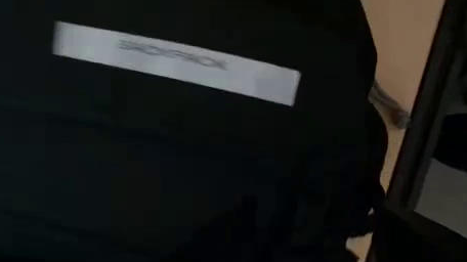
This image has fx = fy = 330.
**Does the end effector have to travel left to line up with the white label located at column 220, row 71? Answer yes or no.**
Yes.

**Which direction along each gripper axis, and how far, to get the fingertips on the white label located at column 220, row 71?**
Left 4.1 cm, then up 3.5 cm, then forward 8.9 cm.

